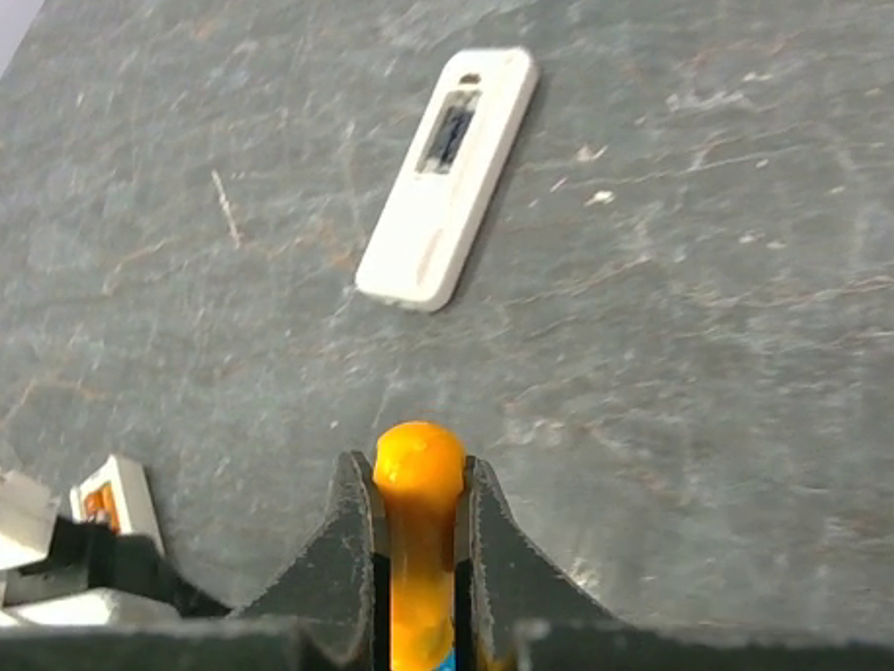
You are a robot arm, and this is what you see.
what is distance of the smaller white remote to the camera
Measure in meters. Return JSON.

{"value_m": 0.341}

Longest visible extent of the smaller white remote, in meters? Return JSON.

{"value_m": 0.130}

